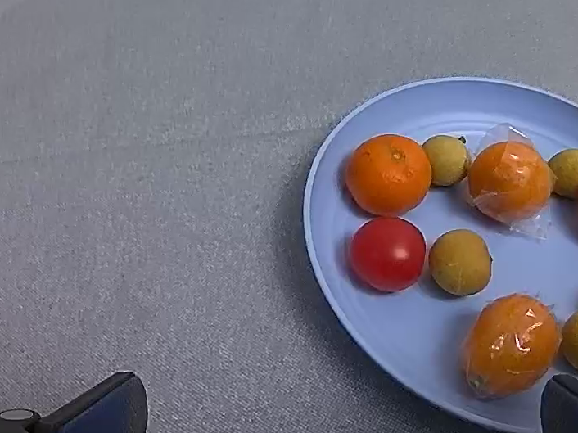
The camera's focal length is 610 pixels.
Would a 13 millimetres slot accommodate the small yellow-brown round fruit seen at 457,259 widthwise? Format: JSON
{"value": false}
the red tomato seen at 389,251, width
Report lengths in mm. No need to be exact. Format: JSON
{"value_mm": 31}
I'd like the distance from the camera to the round light-blue plastic plate. Report lengths in mm. No need to be exact. Format: JSON
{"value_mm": 248}
